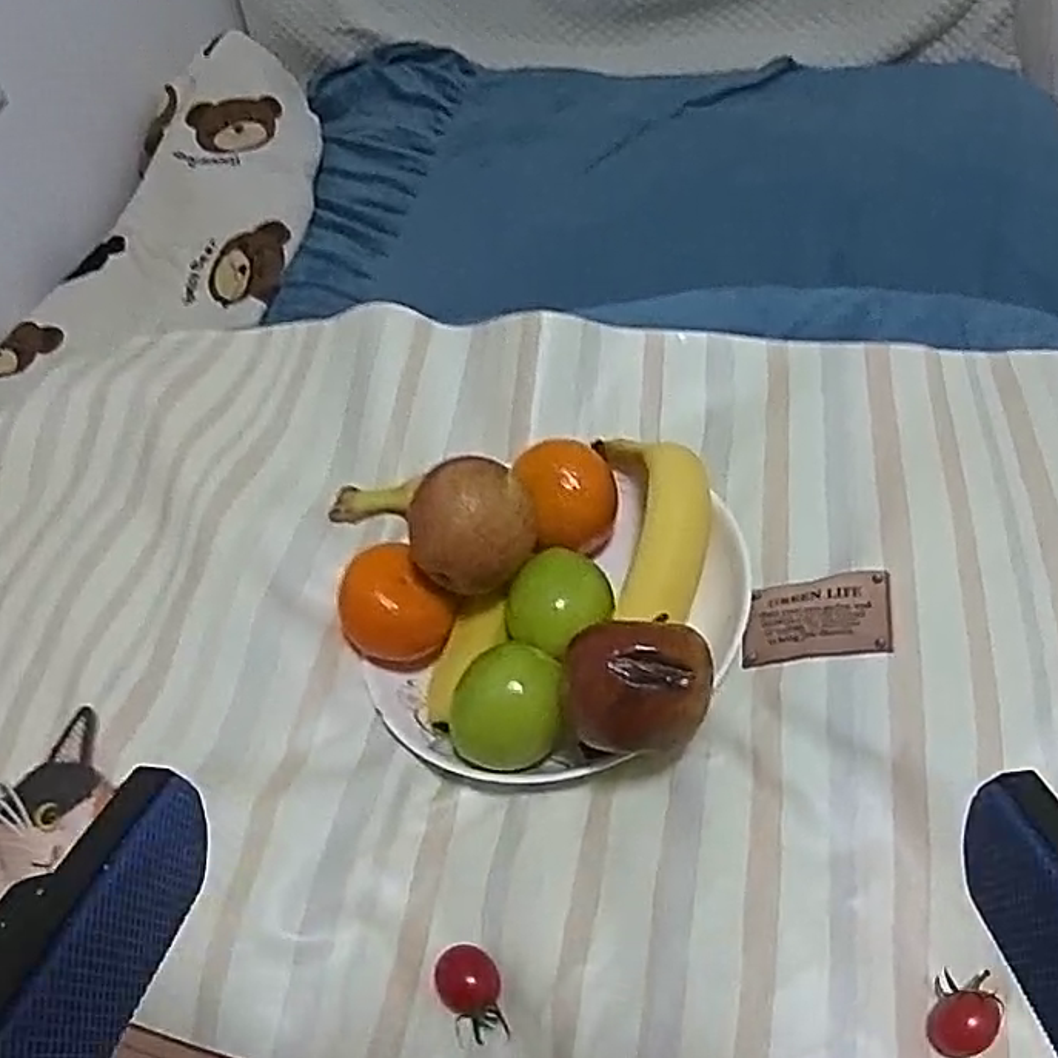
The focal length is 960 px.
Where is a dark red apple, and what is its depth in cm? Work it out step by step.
Location: (635, 683)
Edges: (565, 686), (712, 686)
Apparent size = 712 − 565 = 147 px
Physical size ≈ 5.7 cm
Distance = focal length × physical size / apparent size = 960 × 5.7 / 147 = 37.2 cm
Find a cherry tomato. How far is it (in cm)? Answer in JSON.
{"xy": [969, 1015], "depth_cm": 29.1}
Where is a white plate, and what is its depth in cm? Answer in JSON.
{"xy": [404, 689], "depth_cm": 45.7}
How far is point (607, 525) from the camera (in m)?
0.48
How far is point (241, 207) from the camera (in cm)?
126.0
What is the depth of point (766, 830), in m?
0.37
